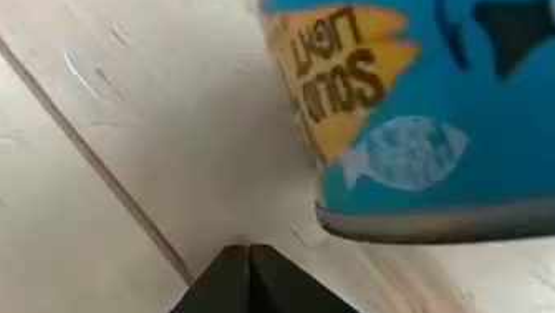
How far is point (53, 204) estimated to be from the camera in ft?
0.337

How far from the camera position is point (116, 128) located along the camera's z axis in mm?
105

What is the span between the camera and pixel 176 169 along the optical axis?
107 millimetres

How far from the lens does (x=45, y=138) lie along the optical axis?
10.2cm

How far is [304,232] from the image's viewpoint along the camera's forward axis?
0.112 metres

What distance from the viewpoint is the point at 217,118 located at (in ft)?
0.355

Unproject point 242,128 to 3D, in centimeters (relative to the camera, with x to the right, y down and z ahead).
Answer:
(-0.7, -0.6, 10.9)

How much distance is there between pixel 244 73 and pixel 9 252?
0.195 ft

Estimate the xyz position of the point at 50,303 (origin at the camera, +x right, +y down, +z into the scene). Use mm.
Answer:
(-46, 30, 103)

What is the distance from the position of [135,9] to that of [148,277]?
0.176 feet

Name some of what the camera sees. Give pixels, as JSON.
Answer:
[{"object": "blue fish can", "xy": [509, 55]}]

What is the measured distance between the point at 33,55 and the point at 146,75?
0.022m

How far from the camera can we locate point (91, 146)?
0.104m

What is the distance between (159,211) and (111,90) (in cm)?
2.6

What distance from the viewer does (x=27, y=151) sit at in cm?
10.2
